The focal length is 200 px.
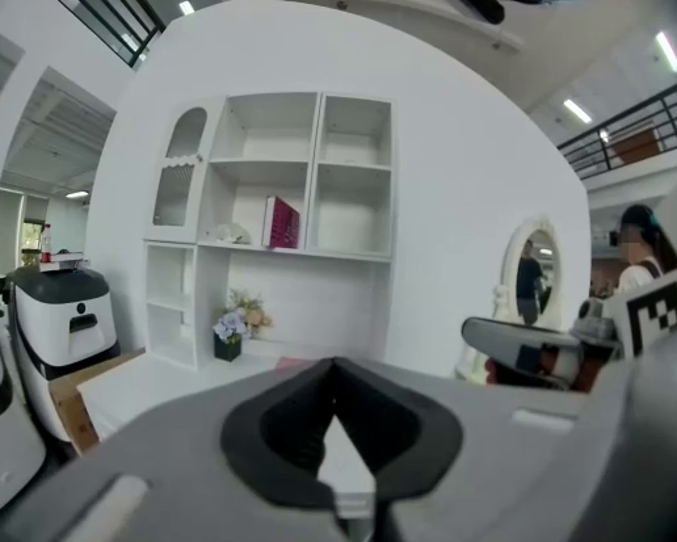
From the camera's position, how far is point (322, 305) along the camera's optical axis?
90.4 centimetres

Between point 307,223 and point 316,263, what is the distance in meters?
0.27

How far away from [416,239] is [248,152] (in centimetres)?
92.6

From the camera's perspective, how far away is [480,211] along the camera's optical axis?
35.04 inches

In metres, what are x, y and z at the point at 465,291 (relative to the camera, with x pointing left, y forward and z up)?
(-0.637, 0.913, -0.110)

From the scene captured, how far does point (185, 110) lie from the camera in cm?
58.2

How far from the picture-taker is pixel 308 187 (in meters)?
0.65

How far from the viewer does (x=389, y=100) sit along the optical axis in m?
0.62

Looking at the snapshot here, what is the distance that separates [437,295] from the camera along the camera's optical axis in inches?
35.50

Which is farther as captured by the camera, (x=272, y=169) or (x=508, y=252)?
(x=508, y=252)

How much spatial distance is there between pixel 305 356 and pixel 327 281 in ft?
1.25

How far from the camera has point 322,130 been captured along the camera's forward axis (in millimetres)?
645

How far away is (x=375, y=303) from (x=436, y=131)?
0.93 meters

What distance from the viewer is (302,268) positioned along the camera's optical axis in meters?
0.89

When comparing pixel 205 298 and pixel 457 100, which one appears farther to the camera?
pixel 457 100

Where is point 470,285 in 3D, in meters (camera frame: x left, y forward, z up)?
(-0.668, 0.913, -0.078)

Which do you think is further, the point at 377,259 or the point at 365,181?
the point at 365,181

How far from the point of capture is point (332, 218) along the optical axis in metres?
0.88

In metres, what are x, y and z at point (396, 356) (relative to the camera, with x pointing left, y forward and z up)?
(-0.287, 0.918, -0.417)

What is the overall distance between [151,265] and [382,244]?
3.249ft

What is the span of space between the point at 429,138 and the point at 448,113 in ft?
0.82
